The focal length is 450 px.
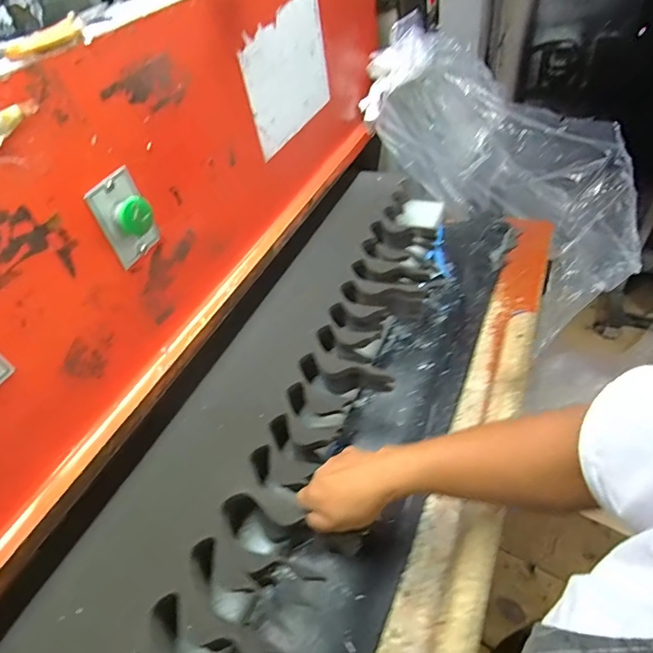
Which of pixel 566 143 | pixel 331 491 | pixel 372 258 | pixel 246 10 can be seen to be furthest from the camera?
pixel 566 143

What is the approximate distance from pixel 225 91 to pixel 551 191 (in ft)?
2.34

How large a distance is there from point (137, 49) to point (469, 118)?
2.289 ft

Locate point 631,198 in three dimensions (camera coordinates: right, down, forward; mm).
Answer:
(630, -263, 952)

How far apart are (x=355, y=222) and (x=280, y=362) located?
1.127 ft

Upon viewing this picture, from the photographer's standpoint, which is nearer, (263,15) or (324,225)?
(263,15)

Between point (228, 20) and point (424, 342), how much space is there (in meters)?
0.53

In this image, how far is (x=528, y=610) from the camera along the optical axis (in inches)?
48.38

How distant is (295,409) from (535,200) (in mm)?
732

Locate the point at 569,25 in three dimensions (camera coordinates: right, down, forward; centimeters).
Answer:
(76.0, -94.1, 145.2)

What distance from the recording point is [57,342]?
44.5 centimetres

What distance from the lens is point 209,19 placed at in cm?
52.2

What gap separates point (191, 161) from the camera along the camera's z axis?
55.6 cm

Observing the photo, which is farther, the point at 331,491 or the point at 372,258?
the point at 372,258

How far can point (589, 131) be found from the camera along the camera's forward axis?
910mm

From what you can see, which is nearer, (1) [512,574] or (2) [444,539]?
(2) [444,539]

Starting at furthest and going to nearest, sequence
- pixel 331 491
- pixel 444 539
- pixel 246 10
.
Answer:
pixel 246 10 → pixel 444 539 → pixel 331 491

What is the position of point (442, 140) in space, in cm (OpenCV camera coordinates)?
(24.4, -39.0, 96.3)

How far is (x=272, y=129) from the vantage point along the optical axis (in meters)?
0.69

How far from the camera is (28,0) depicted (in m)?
0.48

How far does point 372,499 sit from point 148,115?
0.46 metres

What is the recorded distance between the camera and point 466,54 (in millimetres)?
882

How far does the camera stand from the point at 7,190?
1.233ft
